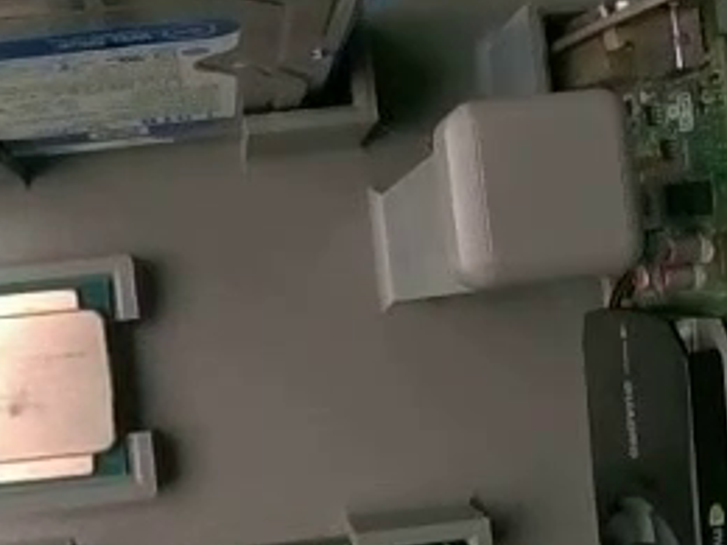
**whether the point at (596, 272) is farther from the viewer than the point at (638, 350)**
no

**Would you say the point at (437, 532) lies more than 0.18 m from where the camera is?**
yes

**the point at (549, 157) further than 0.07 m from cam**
yes

